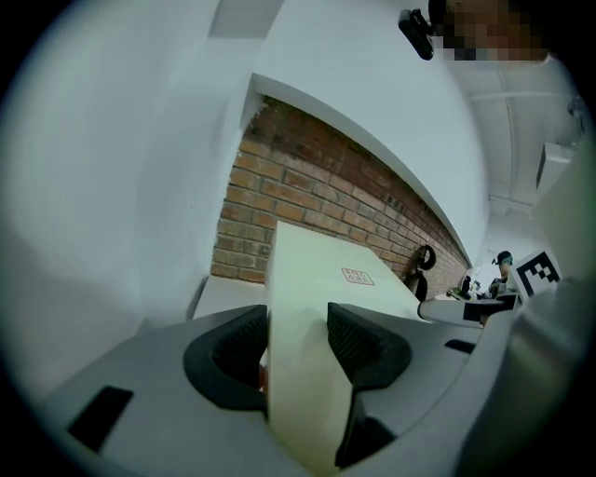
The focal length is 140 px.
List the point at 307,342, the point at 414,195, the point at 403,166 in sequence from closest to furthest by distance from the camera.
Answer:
the point at 307,342, the point at 403,166, the point at 414,195

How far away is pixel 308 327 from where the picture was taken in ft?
0.323

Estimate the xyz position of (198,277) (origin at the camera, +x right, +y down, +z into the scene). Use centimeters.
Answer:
(-33.6, 13.4, 41.5)

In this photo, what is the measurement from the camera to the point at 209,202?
36.8 centimetres

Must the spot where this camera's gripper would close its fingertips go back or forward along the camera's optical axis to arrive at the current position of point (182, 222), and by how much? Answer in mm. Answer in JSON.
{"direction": "forward", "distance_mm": 155}

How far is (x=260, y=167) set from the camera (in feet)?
1.507

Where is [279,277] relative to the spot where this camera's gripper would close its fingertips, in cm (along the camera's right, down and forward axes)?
(-2.4, -1.7, 1.7)

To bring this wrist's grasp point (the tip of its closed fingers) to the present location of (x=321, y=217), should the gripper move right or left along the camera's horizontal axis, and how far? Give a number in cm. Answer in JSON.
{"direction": "right", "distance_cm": 9.6}

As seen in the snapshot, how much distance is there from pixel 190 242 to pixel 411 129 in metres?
0.869

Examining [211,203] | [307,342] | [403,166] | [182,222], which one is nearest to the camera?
[307,342]

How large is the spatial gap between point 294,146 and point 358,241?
53.3 centimetres

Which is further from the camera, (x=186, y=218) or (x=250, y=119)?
(x=250, y=119)

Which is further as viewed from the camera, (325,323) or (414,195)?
(414,195)

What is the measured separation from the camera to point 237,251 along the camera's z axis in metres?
0.524

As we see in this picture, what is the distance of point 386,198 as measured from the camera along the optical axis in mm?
674

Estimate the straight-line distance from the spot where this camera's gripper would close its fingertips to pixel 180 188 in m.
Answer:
0.299

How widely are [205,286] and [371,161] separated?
2.922 feet

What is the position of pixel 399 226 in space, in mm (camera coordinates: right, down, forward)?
(649, -71, 776)

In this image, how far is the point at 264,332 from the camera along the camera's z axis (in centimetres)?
8.8

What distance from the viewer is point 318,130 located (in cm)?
47.4

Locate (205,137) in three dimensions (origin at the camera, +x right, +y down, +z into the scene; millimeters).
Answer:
(-193, -211, 227)

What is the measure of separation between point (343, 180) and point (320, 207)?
0.519 ft

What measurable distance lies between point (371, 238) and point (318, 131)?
585 mm

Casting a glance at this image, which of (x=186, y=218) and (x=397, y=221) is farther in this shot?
(x=397, y=221)

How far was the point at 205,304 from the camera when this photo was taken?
39.1cm

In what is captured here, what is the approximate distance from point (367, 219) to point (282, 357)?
2.364 feet

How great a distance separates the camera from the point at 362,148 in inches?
21.63
